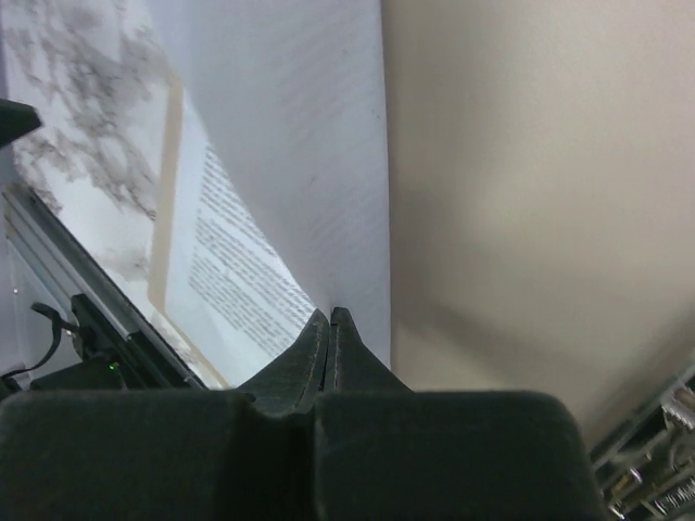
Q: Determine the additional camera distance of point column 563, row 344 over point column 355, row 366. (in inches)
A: 1.7
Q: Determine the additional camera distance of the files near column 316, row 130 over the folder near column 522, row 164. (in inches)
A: 1.0
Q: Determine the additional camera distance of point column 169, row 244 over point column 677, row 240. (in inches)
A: 6.6
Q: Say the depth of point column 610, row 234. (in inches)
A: 4.8
